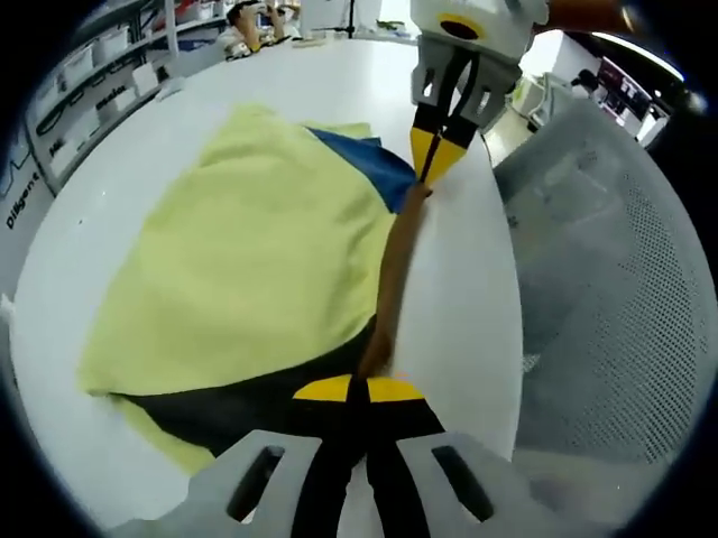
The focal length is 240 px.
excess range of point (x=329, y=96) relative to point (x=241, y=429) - 226mm
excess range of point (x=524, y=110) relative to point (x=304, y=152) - 2397mm
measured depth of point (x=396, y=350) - 133mm
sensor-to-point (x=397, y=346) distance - 134mm
